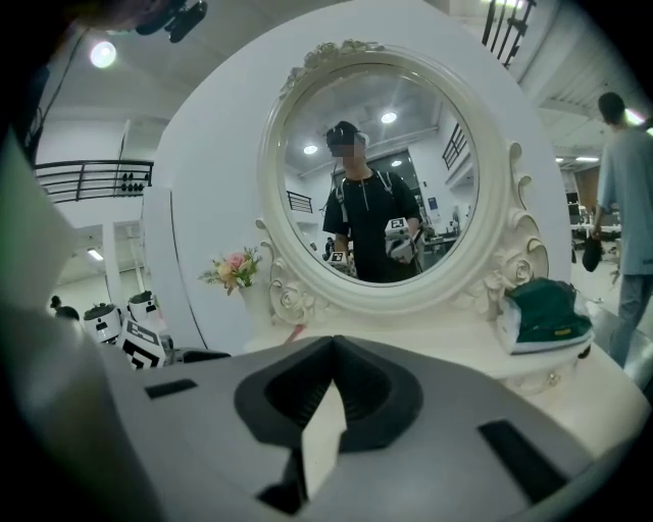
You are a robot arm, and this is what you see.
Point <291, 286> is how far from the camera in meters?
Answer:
Somewhere near 0.386 meters.
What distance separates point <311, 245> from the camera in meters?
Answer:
It's roughly 0.389 meters from the lens.
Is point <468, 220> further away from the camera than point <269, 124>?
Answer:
No.
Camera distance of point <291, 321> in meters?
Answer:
Depth: 0.416 meters.
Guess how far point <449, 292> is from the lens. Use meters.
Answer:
Approximately 0.231 meters.
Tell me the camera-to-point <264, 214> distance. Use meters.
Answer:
That's 0.386 meters.
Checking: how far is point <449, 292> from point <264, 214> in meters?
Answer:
That's roughly 0.453 meters.
